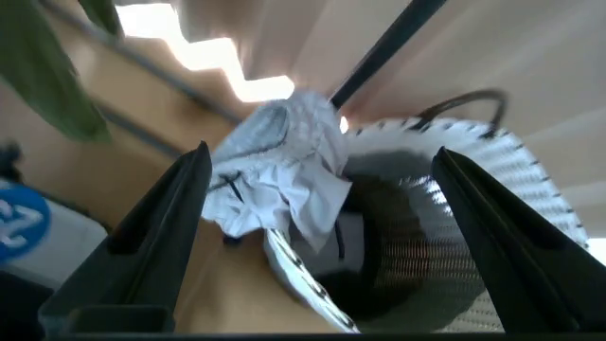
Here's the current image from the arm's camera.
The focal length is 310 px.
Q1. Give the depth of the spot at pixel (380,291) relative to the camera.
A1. I'd say 77.6 centimetres.

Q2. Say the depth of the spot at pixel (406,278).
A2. I'd estimate 74.1 centimetres.

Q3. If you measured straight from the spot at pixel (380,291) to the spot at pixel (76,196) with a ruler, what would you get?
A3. I get 71.1 centimetres.

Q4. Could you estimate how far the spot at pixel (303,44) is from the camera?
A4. Maybe 66.6 centimetres.

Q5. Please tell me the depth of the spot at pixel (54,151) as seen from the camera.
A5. Depth: 59.3 centimetres.

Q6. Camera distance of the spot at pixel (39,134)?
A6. It's about 59.0 centimetres away.

